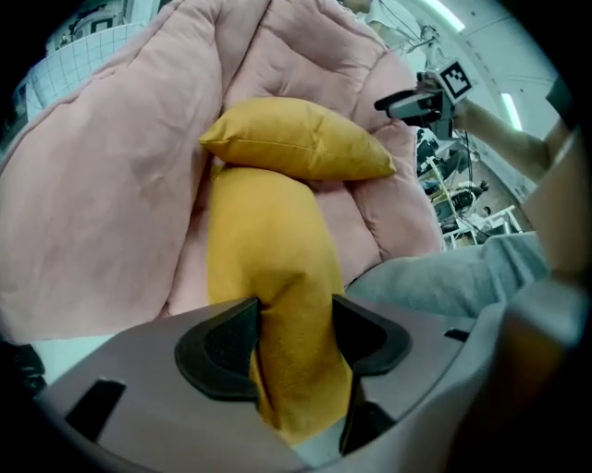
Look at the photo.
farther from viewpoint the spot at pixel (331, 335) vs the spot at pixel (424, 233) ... The spot at pixel (424, 233).
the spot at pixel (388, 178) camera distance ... 11.3 inches.
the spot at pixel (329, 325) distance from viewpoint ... 3.3 inches.
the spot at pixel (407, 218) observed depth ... 9.9 inches.
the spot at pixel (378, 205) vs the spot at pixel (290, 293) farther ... The spot at pixel (378, 205).
